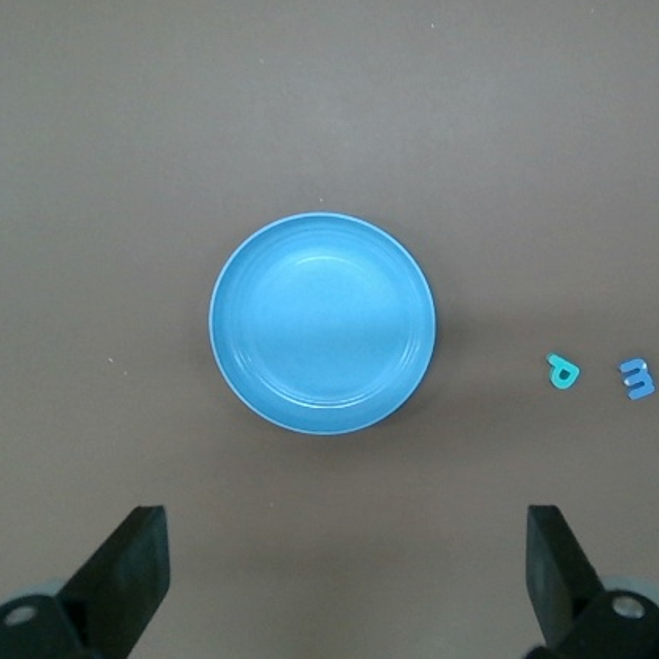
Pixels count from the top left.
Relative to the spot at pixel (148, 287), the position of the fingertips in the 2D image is lower.
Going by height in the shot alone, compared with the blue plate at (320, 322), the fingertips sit lower.
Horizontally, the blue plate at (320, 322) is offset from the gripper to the left.
